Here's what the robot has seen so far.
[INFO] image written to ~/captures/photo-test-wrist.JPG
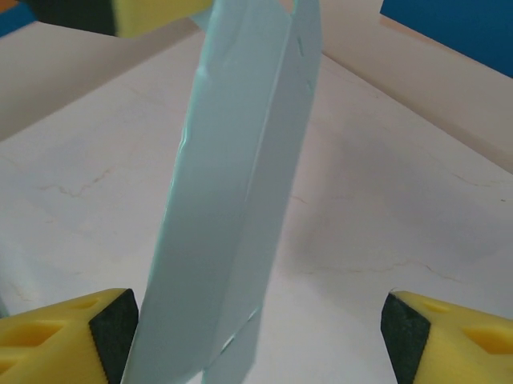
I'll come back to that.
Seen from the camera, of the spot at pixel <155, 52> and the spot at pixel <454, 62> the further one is the spot at pixel <155, 52>.
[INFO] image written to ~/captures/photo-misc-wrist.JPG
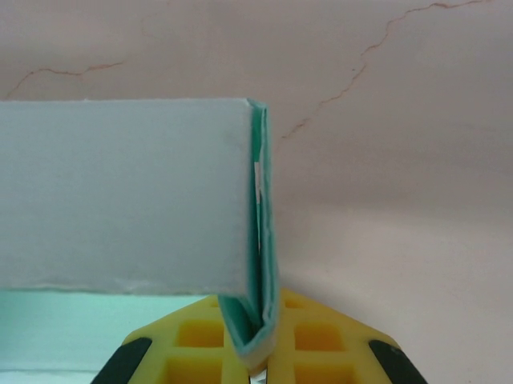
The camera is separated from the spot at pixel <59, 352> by 14.7 centimeters.
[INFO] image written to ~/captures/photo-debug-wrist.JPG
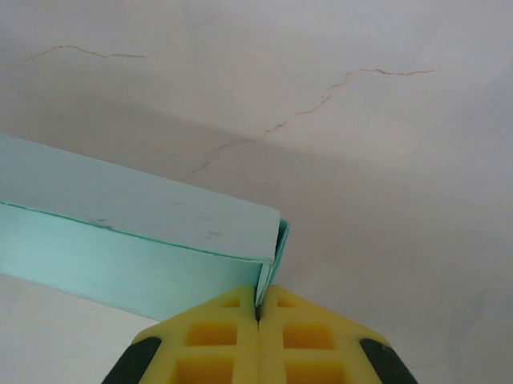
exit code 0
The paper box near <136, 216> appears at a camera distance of 8.2 centimeters.
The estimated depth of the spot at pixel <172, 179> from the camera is 21.6 centimeters.
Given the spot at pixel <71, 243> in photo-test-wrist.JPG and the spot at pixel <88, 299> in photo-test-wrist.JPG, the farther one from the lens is the spot at pixel <71, 243> in photo-test-wrist.JPG.
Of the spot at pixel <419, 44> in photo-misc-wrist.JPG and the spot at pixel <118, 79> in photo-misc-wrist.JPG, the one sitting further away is the spot at pixel <118, 79> in photo-misc-wrist.JPG.
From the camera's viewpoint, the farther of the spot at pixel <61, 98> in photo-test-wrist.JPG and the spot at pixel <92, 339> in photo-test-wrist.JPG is the spot at pixel <61, 98> in photo-test-wrist.JPG.
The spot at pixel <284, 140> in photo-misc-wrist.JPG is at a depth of 17.8 centimeters.
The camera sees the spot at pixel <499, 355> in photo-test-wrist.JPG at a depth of 6.0 centimeters.
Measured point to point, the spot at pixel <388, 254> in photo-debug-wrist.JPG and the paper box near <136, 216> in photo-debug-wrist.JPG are 17.3 centimeters apart.
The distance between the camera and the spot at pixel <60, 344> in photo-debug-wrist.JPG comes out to 17.9 centimeters.
